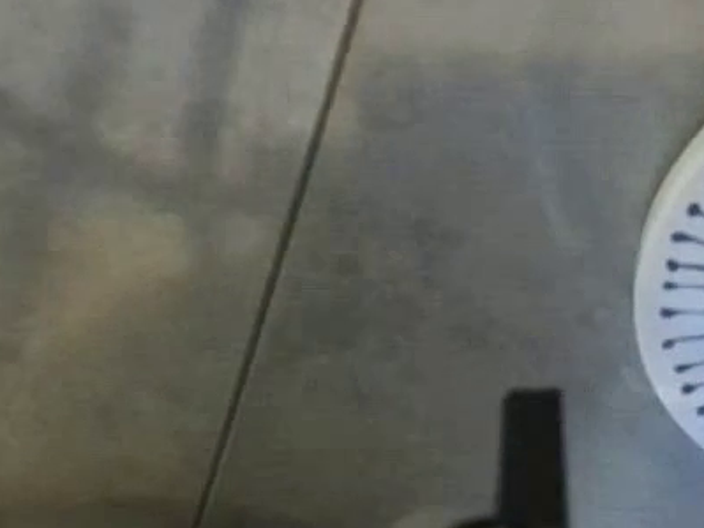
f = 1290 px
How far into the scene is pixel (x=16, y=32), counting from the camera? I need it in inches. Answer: about 8.5 in
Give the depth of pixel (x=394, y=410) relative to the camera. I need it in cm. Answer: about 25.7 cm
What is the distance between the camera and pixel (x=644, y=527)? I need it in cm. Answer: about 26.8 cm
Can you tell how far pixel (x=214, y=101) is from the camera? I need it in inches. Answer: about 8.6 in
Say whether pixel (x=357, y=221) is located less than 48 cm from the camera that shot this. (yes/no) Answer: yes
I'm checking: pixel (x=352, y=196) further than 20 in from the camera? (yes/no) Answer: no
